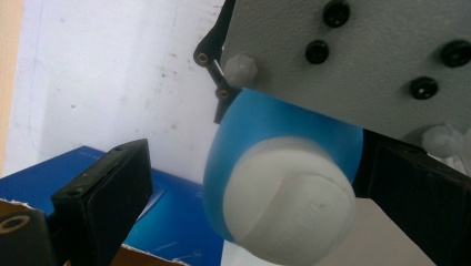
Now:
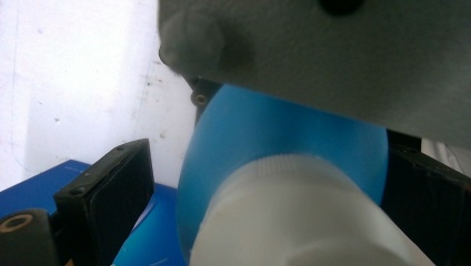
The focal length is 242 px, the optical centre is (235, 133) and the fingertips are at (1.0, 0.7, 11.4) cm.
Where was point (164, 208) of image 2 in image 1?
[173, 196]
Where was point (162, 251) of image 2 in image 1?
[172, 234]
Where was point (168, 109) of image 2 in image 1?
[181, 100]
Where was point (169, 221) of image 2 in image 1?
[177, 208]
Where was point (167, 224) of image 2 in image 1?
[175, 211]
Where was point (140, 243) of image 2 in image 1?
[150, 226]
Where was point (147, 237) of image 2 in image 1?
[157, 222]
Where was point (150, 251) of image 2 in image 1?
[161, 234]
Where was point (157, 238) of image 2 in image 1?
[166, 223]
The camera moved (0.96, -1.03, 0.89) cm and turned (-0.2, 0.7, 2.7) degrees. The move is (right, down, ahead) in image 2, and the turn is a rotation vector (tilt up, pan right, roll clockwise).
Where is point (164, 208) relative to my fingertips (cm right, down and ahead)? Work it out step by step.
Same point in image 1: (173, 196)
Lens distortion: small, but the parallax is too slight for a reliable depth
Depth ~ 31.9 cm
Right of the camera = (x - centre x) * depth / focal length = (164 - 235) * 31.9 / 242 = -9.4 cm
Down from the camera = (y - centre y) * depth / focal length = (208 - 133) * 31.9 / 242 = 9.9 cm
Offset = (right, down, depth) - fingertips = (-9.4, 9.9, 31.9) - (1.0, 0.7, 11.4) = (-10.4, 9.2, 20.5) cm
Between the fingers? no
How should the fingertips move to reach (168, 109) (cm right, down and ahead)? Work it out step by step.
Same point in image 1: (181, 100)
Lens distortion: small
With the camera's turn undone = (181, 100) rotated by (0.2, -0.7, -2.7) degrees = (176, 102)
Parallax in x = 176 - 168 = 8 px, too small to triangulate
Depth ~ 34.4 cm
Right of the camera = (x - centre x) * depth / focal length = (168 - 235) * 34.4 / 242 = -9.5 cm
Down from the camera = (y - centre y) * depth / focal length = (109 - 133) * 34.4 / 242 = -3.4 cm
Offset = (right, down, depth) - fingertips = (-9.5, -3.4, 34.4) - (1.0, 0.7, 11.4) = (-10.5, -4.1, 23.0) cm
Between the fingers? no
